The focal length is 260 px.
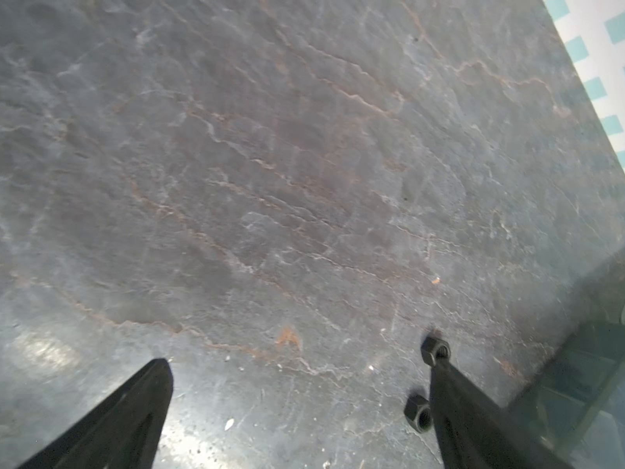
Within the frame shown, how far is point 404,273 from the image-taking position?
0.729 ft

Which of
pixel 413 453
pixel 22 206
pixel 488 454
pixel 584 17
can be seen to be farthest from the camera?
pixel 584 17

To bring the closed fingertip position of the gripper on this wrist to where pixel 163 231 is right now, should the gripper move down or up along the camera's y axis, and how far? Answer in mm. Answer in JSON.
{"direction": "up", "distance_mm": 50}

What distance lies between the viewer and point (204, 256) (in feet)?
0.508

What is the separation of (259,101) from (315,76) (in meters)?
0.048

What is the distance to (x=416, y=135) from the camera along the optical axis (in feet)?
0.752

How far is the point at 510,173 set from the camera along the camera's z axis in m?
0.285

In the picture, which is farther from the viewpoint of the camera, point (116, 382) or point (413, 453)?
point (413, 453)

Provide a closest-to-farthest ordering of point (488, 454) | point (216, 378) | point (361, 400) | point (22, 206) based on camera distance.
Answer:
point (488, 454)
point (22, 206)
point (216, 378)
point (361, 400)

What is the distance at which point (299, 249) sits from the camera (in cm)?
18.2

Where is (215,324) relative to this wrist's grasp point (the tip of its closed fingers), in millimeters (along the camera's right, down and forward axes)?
(-53, 3, 61)

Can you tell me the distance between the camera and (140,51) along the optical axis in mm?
141

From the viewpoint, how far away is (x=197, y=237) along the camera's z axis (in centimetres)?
15.3

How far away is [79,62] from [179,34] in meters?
0.055

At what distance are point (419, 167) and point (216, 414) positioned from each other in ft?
0.747

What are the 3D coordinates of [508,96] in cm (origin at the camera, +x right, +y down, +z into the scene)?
(20.5, -13.6, 28.6)

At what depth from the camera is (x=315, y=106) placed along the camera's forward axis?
18.8cm

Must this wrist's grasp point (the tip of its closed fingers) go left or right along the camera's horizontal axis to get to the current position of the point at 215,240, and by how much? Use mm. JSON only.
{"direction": "left", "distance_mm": 54}

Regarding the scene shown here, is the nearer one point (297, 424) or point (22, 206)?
point (22, 206)

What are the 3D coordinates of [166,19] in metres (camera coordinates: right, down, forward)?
(-0.087, -0.119, 0.146)

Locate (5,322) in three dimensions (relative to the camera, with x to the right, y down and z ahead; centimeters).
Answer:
(-14.7, 3.9, 11.6)

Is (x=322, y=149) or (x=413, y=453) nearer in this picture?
(x=322, y=149)

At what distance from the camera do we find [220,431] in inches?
6.23

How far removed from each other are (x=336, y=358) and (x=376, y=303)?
0.050 meters

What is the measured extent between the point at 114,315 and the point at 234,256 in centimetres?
7.0

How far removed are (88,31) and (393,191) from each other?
216mm

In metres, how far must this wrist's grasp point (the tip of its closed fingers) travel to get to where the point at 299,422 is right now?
0.110
